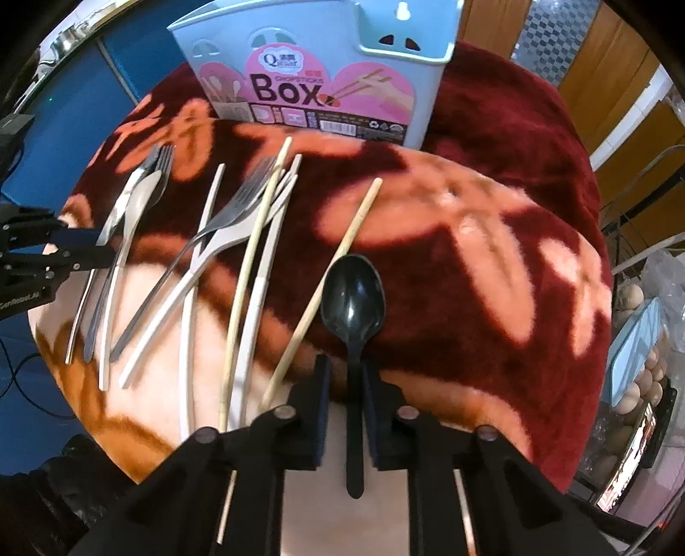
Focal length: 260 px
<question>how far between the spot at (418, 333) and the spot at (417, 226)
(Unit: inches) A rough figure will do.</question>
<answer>Straight line: 2 inches.</answer>
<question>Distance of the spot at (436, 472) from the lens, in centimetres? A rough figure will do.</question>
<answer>The spot at (436, 472) sits about 5 centimetres away.</answer>
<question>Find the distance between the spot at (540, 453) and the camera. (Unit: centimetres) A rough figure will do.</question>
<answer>It's 10 centimetres away.</answer>
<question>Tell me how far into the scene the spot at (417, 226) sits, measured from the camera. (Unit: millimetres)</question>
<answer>Depth: 138 millimetres.</answer>
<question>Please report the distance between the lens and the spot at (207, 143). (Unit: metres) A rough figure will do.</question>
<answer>Estimated at 0.16 metres.</answer>
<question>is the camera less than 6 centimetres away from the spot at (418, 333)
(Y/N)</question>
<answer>N</answer>
